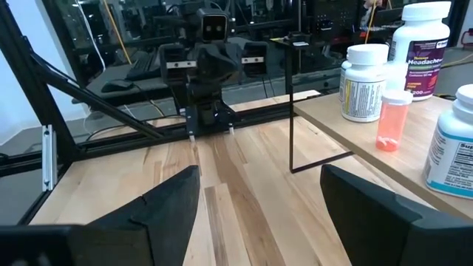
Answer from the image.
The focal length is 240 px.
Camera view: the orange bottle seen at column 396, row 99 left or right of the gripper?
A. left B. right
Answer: B
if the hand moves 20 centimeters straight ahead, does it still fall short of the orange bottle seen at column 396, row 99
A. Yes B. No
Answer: B
